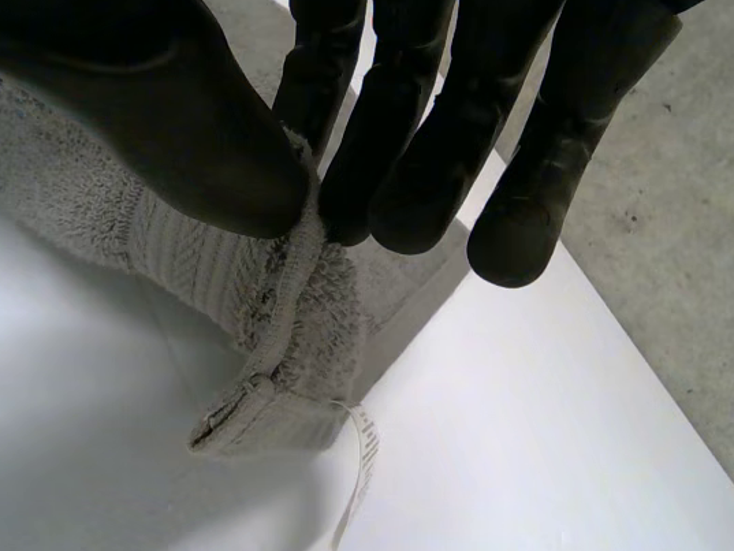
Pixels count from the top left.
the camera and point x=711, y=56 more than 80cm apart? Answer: Nope.
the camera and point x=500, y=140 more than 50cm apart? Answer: Yep.
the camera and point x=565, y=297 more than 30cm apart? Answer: Yep.
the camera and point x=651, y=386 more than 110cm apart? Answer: Nope.
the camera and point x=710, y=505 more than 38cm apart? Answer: Yep.
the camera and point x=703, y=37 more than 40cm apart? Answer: Yep.
